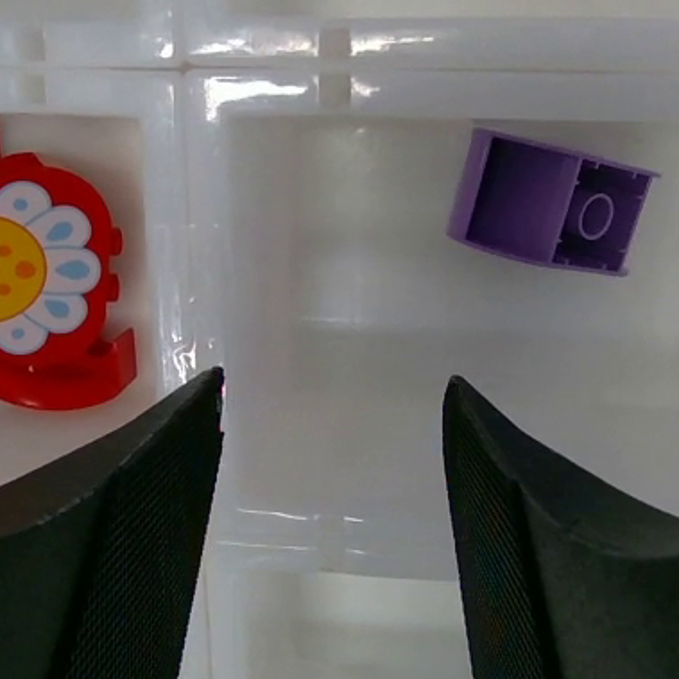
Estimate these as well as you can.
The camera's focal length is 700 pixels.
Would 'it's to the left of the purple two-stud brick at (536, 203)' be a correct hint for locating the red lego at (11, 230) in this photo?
yes
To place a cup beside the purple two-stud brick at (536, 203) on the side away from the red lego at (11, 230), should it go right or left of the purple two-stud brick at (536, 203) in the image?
right
